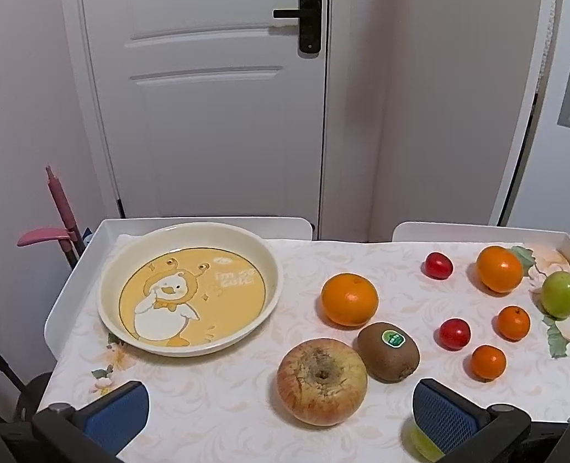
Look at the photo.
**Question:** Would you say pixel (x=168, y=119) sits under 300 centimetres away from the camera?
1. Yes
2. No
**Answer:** 1

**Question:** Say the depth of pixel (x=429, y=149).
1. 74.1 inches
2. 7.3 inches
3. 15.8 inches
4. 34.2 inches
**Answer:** 4

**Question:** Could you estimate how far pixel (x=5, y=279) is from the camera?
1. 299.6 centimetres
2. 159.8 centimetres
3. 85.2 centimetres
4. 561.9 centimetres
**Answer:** 3

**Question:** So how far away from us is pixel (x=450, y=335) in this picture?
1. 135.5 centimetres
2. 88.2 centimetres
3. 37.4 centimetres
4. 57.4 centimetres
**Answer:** 3

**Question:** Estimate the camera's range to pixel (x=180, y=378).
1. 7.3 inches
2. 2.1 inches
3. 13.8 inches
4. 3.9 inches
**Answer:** 3

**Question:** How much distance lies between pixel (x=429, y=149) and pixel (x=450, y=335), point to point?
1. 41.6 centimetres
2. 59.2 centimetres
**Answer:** 2

